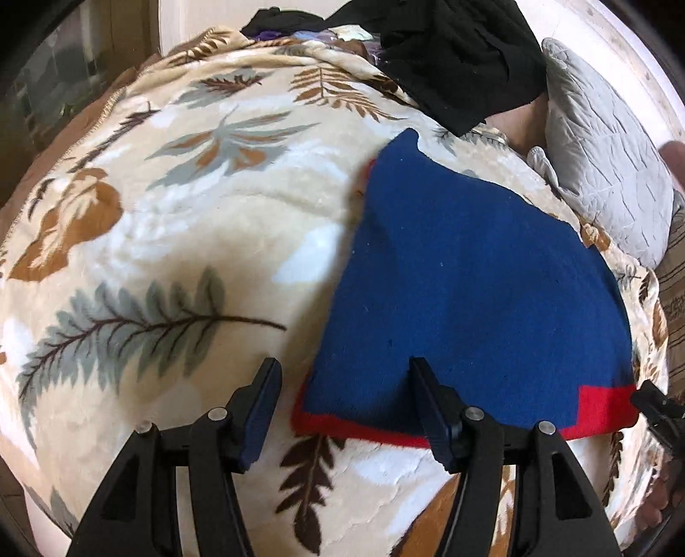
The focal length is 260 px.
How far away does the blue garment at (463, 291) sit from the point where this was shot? 13.9 cm
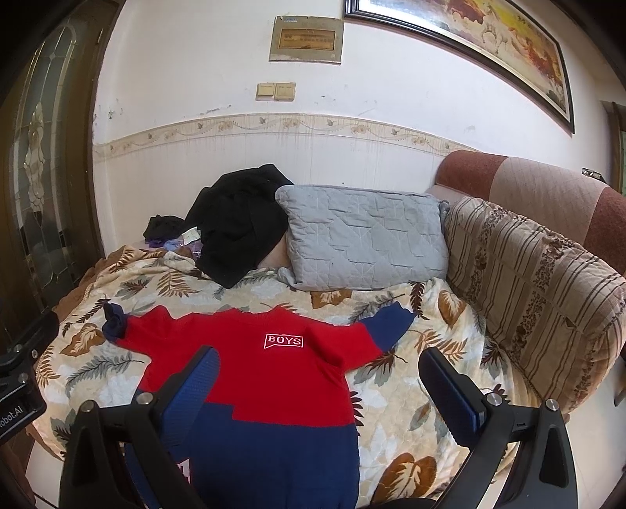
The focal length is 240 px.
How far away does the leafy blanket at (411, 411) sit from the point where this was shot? 36.8 cm
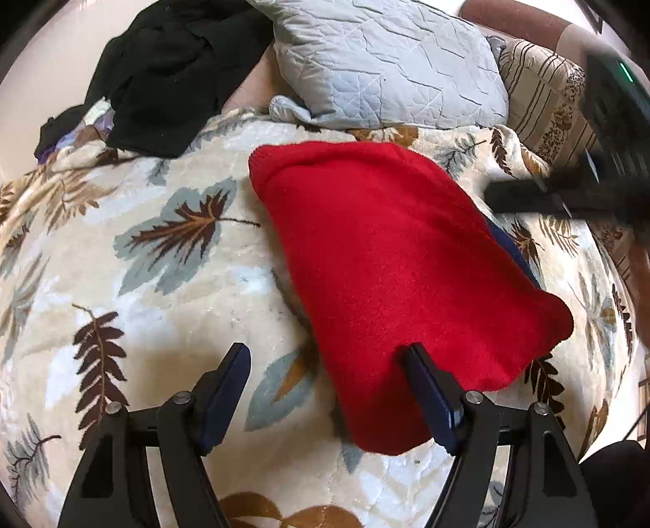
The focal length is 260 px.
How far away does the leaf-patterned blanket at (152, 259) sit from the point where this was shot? 19.2 cm
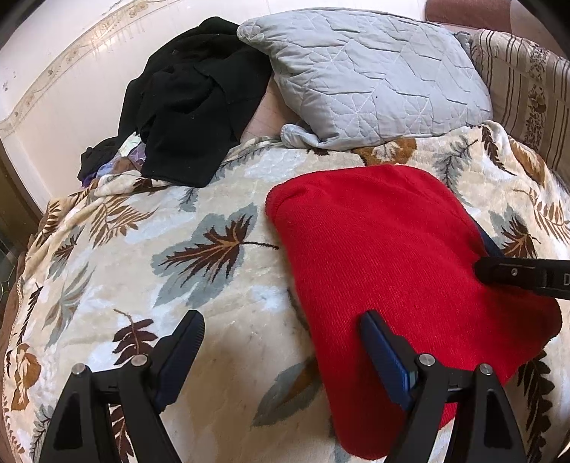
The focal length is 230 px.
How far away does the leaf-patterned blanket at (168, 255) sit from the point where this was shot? 25.9 cm
